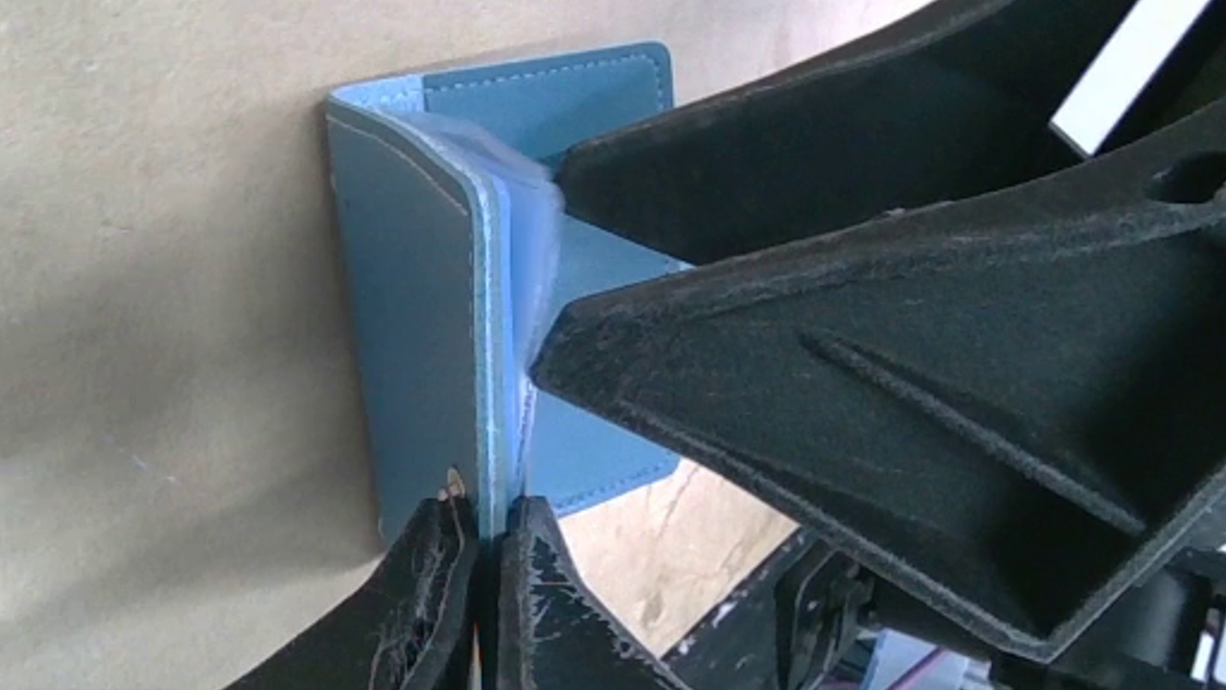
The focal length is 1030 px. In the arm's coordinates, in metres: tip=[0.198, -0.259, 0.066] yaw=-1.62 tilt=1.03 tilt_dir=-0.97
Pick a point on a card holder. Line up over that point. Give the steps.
Card holder: at (415, 303)
Where the gripper would land: (228, 427)
Gap right in the image ≈ 0.008 m
Gap up in the image ≈ 0.027 m
Image right, in the arm's axes = (cos(yaw), sin(yaw)) = (cos(-1.62), sin(-1.62)) = (-0.049, -0.999)
Image up, in the arm's axes = (-sin(yaw), cos(yaw)) = (0.999, -0.049)
Move = gap right × image right + gap up × image up = 0.008 × (-0.049, -0.999) + 0.027 × (0.999, -0.049) = (0.027, -0.009) m
New position = tip + move = (0.198, -0.259) + (0.027, -0.009) = (0.225, -0.268) m
Distance to move = √(0.027² + (-0.009)²) = 0.028 m
Lined up already (within 0.02 m)? 0.028 ≥ 0.02, so no
